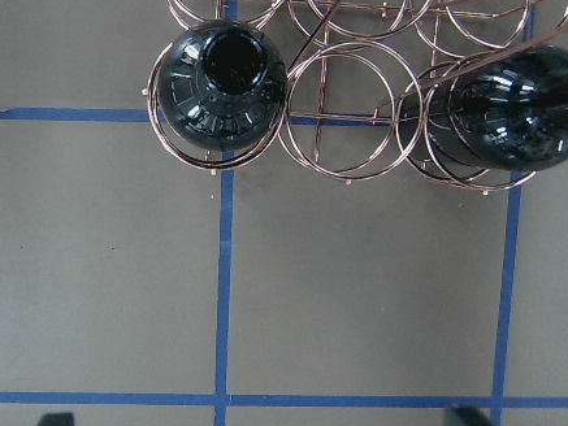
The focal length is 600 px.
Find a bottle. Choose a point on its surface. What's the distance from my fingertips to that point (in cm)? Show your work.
Where the fingertips would meet: pixel (256, 421), depth ≈ 16.0 cm
Bottle: pixel (221, 70), depth ≈ 23.1 cm
Forward = object depth - fingertip depth = 23.1 - 16.0 = 7.1 cm
Right of the fingertips ≈ -0.8 cm
Down from the fingertips ≈ -10.8 cm
Straight-line distance = √(forward² + right² + down²) = √(7.1² + (-0.8)² + (-10.8)²) = 12.9 cm
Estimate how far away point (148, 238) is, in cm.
49.6
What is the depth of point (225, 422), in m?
0.52
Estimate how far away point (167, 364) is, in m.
0.51
